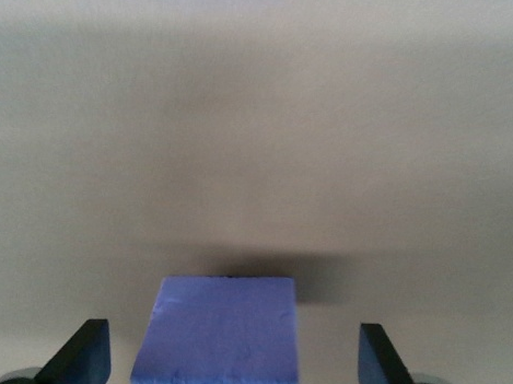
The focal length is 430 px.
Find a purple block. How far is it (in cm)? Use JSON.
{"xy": [216, 368], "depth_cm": 14.0}
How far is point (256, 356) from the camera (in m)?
0.146
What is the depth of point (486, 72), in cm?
14.9
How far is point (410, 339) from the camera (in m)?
0.206
